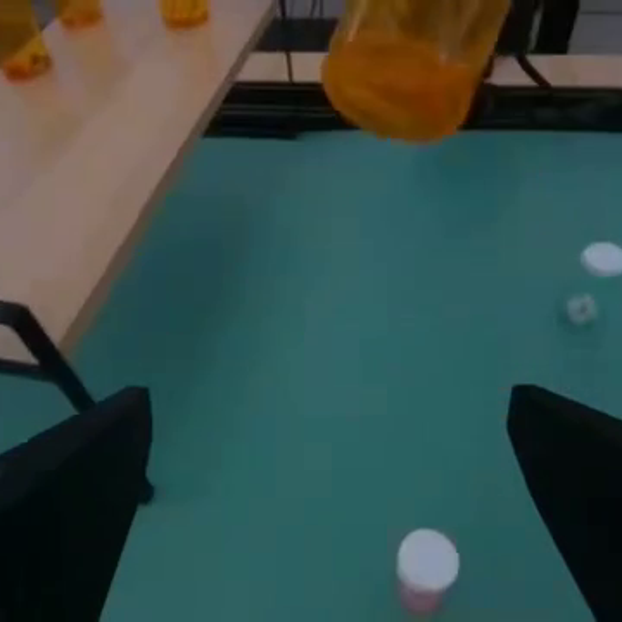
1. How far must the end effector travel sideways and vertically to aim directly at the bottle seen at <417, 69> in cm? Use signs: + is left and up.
(-2.1, 6.5)
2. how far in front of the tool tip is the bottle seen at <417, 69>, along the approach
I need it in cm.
4.5
